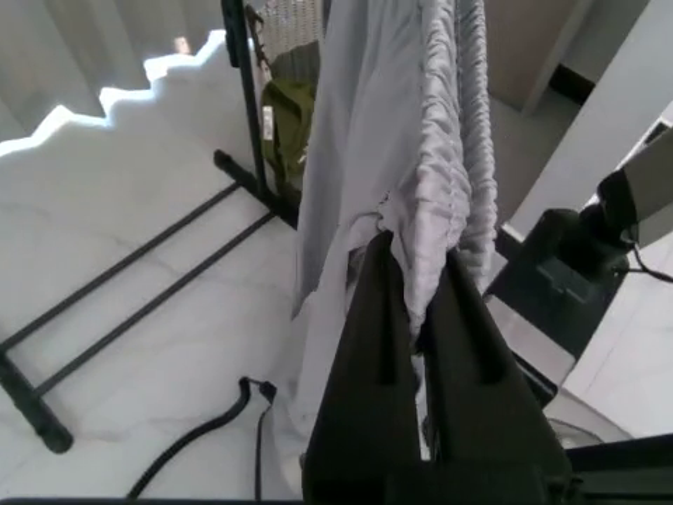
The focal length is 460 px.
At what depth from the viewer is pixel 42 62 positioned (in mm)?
1253

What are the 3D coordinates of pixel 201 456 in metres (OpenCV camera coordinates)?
(-0.278, 0.424, 0.954)

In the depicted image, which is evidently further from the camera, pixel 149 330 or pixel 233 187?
pixel 233 187

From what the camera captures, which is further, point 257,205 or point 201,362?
point 257,205

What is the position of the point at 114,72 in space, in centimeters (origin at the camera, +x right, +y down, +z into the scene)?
(-66.2, -54.1, 139.6)

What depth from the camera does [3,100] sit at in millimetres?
1243

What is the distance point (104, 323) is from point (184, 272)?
21.1 cm

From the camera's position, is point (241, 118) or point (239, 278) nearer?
point (239, 278)

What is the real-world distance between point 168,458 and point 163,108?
1.04m

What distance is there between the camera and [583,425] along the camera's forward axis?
1018 millimetres

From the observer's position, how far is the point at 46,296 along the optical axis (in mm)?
1121

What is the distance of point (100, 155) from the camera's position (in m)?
1.35

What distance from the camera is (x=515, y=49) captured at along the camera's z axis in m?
1.44

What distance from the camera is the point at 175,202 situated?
50.47 inches

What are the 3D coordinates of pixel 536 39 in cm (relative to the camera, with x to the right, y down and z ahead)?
(63.2, -67.2, 138.2)

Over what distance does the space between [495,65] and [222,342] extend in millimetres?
1255

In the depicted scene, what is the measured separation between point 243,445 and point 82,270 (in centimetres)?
59.8

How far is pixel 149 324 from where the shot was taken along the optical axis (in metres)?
1.09

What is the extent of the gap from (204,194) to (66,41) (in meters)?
0.52

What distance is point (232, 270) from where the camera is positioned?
118.1 centimetres

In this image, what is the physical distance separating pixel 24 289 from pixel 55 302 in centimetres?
8.5
